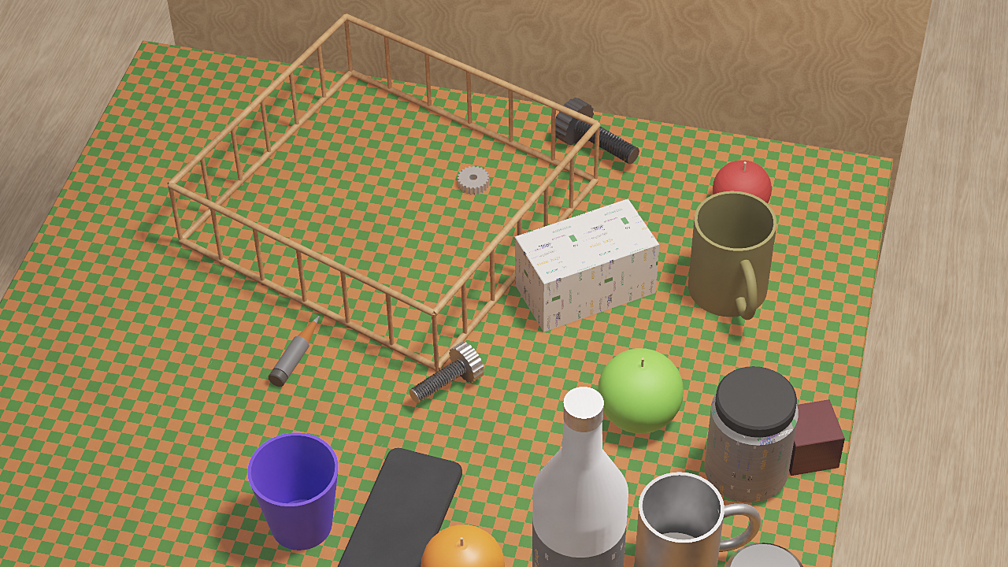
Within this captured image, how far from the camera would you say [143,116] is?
209.4cm

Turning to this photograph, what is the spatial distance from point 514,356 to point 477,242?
154 millimetres

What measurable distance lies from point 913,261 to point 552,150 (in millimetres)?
1205

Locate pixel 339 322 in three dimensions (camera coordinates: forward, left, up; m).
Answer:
(1.894, 0.161, -0.038)

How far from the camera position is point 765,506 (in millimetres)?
1749

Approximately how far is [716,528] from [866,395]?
1314mm

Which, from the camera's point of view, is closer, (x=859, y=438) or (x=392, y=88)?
(x=392, y=88)

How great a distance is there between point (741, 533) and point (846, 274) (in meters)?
0.358

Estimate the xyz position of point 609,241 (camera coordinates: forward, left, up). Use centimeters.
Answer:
(186.8, -10.1, 4.1)

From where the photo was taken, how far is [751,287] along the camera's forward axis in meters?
1.823

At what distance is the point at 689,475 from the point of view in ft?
5.448

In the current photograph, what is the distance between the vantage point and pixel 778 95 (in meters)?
2.147

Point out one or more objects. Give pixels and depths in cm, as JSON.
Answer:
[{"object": "jar", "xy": [751, 434], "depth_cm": 167.4}, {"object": "bottle", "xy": [579, 494], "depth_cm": 149.5}]

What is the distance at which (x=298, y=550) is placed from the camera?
172.2 cm

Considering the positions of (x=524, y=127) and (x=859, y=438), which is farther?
(x=859, y=438)

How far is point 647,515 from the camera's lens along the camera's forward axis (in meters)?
1.685

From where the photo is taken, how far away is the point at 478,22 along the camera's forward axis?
7.125ft

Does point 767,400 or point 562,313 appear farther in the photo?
point 562,313
